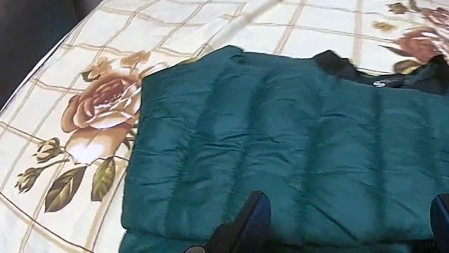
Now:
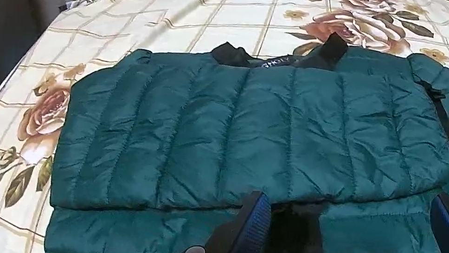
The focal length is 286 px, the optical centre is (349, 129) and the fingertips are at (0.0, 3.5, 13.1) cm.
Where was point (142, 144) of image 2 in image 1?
[265, 166]
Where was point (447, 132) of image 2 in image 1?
out of view
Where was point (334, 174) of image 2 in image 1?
out of view
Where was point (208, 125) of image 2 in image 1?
[349, 151]
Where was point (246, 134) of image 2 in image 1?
[389, 164]
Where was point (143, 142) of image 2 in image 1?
[266, 165]
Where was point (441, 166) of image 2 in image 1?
out of view
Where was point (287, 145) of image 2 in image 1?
[432, 177]
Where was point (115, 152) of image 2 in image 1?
[228, 174]
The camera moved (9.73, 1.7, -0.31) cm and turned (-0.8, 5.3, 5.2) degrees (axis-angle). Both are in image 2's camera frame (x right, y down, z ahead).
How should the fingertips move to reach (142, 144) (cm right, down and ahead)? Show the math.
Same point in image 1: (265, 166)
Lens distortion: too large to triangulate
Depth ≈ 19.1 cm
Right of the camera ≈ -17.1 cm
Down from the camera ≈ 1.2 cm
Offset = (right, down, depth) - fingertips = (-17.1, 1.2, 19.1) - (0.0, 3.5, 13.1) = (-17.1, -2.3, 6.0) cm
Would closing now pinch that exact spot? no
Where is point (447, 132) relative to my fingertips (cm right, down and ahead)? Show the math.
Same point in image 1: out of view, so can't triangulate
Depth ≈ 26.2 cm
Right of the camera ≈ 9.4 cm
Down from the camera ≈ 0.2 cm
Offset = (right, down, depth) - fingertips = (9.4, 0.2, 26.2) - (0.0, 3.5, 13.1) = (9.4, -3.3, 13.1) cm
Would closing now pinch that exact spot? no
